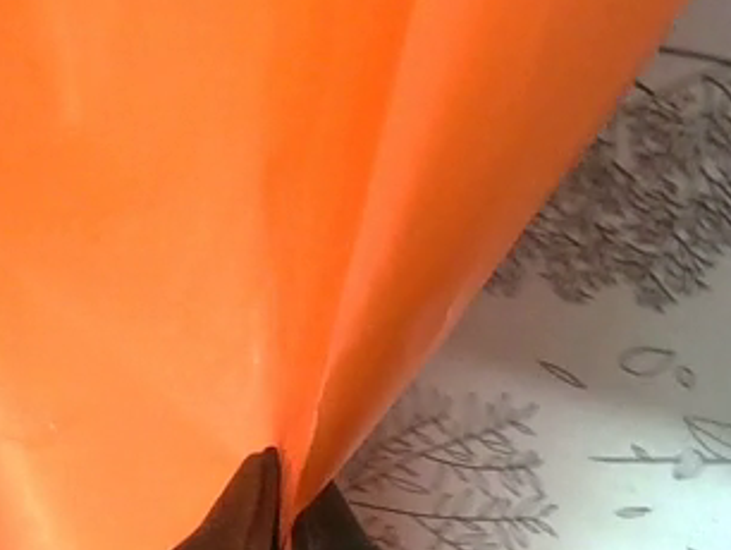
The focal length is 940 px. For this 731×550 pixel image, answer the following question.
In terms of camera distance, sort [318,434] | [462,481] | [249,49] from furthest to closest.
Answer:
1. [462,481]
2. [249,49]
3. [318,434]

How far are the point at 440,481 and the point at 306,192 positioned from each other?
2.54 inches

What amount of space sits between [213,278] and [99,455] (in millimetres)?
57

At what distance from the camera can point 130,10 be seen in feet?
0.524

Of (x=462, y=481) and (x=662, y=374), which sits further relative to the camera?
(x=462, y=481)

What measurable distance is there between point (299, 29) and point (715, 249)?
7.1 centimetres

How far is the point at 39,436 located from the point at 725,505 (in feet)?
0.468

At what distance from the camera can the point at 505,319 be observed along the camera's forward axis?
0.166m

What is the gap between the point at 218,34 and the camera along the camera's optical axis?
156mm

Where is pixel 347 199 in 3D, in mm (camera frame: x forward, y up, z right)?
(156, 12, -3)

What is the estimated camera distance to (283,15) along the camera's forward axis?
15.1 centimetres

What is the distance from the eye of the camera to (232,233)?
0.554 feet

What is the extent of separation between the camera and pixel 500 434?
0.568 feet

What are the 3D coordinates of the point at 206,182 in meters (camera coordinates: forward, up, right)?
(0.168, 0.016, -0.028)

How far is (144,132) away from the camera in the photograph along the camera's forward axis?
168mm

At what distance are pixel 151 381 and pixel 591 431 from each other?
8.6cm

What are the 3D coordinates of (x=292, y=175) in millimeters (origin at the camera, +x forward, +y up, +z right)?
(161, 17, -13)

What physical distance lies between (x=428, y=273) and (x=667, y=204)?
0.038m

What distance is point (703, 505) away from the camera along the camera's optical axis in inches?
6.04

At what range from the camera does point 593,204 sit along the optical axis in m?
0.151

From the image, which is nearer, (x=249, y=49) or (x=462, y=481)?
(x=249, y=49)

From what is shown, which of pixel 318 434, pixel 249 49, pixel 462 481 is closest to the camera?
pixel 318 434

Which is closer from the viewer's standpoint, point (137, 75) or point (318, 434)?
point (318, 434)
